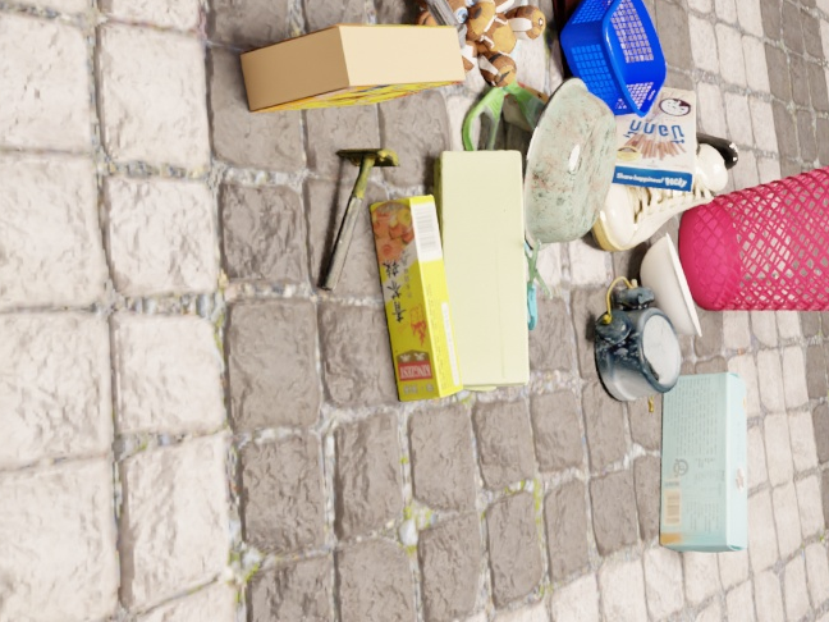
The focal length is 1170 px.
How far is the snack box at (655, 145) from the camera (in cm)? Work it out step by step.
Endpoints: (663, 87), (663, 189)
Physical size ~ 10.1 cm
Apparent size = 189 - 87 = 102 px
Distance = focal length * physical size / apparent size = 1170 * 10.1 / 102 = 115.9 cm
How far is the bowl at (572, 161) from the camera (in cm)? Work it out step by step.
Endpoints: (577, 78), (565, 242)
Physical size ~ 14.5 cm
Apparent size = sqrt((577 - 565)**2 + (242 - 78)**2) = 164 px
Distance = focal length * physical size / apparent size = 1170 * 14.5 / 164 = 103.4 cm
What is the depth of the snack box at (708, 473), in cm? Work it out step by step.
Endpoints: (704, 374), (704, 552)
Physical size ~ 18.0 cm
Apparent size = 552 - 374 = 178 px
Distance = focal length * physical size / apparent size = 1170 * 18.0 / 178 = 118.3 cm
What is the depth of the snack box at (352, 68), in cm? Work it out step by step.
Endpoints: (241, 74), (461, 54)
Physical size ~ 15.2 cm
Apparent size = sqrt((461 - 241)**2 + (74 - 54)**2) = 221 px
Distance = focal length * physical size / apparent size = 1170 * 15.2 / 221 = 80.5 cm
